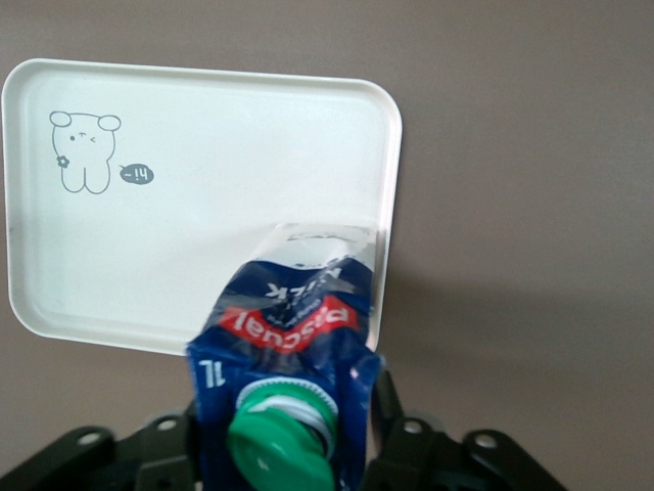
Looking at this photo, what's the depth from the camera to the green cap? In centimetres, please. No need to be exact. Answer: It's 11 cm away.
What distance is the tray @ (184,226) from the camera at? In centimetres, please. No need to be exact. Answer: Roughly 31 cm from the viewpoint.
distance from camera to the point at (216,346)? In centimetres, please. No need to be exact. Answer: Estimated at 12 cm.
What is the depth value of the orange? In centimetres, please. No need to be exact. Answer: I don't see the orange anywhere in the frame.
